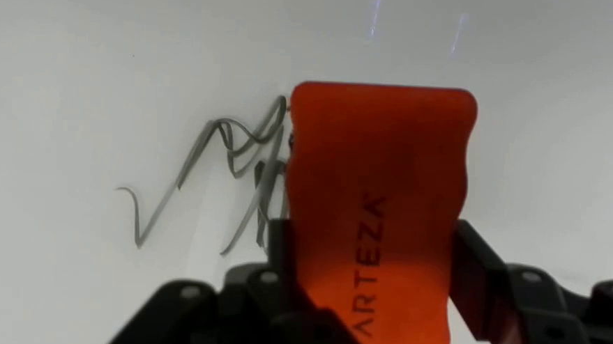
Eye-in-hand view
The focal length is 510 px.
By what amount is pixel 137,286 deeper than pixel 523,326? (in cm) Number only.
19.6
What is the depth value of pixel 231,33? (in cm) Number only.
31.6
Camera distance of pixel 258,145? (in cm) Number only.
30.1
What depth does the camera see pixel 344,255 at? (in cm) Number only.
14.9
